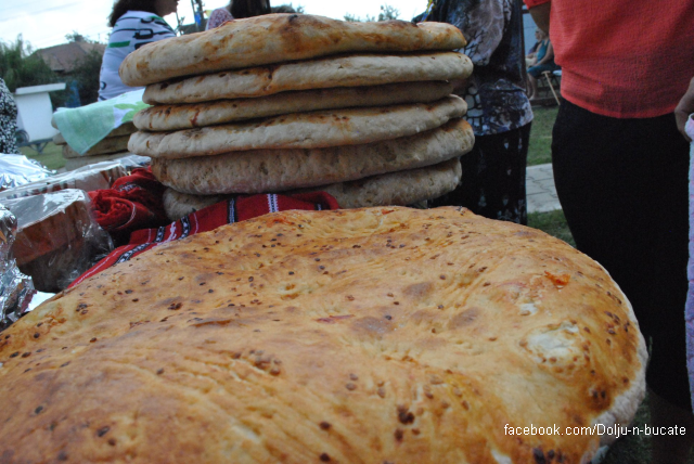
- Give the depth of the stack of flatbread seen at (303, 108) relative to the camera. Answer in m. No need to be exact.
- 0.69 meters
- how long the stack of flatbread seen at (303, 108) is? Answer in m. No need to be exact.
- 0.35 meters
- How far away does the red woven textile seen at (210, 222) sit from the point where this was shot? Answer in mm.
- 724 millimeters
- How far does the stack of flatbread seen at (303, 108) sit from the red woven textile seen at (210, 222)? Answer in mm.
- 162 millimeters
